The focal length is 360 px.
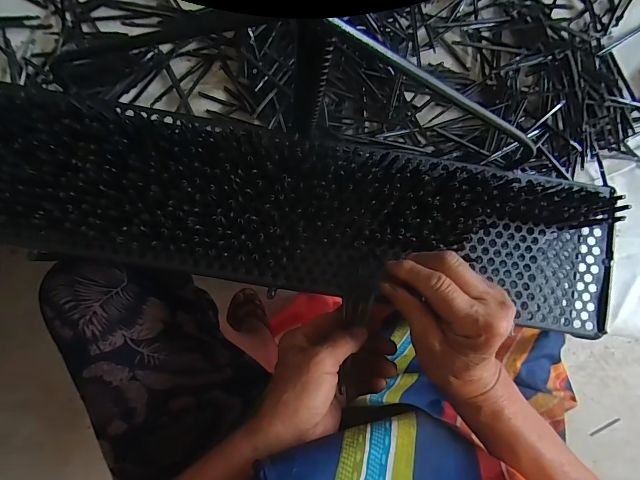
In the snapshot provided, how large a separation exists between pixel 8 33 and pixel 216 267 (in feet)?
1.19

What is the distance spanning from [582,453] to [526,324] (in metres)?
1.00

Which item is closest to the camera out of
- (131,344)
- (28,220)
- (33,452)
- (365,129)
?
(28,220)

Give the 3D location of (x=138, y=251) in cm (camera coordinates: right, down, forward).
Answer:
(-16.0, 1.0, 31.0)

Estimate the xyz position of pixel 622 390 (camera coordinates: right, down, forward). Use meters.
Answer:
(0.833, 0.416, 1.034)

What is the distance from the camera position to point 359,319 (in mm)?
323

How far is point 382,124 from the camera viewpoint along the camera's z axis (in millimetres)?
414

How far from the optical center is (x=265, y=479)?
7.73 inches

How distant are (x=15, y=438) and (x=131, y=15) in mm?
1181

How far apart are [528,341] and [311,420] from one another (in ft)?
1.02

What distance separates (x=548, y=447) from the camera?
10.81 inches

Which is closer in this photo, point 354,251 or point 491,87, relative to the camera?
point 354,251

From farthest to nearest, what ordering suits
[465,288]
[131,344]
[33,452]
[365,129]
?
[33,452]
[365,129]
[131,344]
[465,288]

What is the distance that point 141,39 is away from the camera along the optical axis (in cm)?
38.7

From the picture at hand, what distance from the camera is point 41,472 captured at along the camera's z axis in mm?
981

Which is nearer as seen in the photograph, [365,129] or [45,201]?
[45,201]

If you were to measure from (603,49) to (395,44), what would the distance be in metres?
0.25

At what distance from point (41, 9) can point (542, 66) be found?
1.860 ft

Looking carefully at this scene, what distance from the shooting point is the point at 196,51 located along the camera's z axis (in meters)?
0.40

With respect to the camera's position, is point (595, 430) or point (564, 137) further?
point (595, 430)

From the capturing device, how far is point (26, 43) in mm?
386

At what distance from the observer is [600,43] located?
0.44m

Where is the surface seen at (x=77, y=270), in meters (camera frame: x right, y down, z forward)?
(-0.252, 0.031, 0.364)
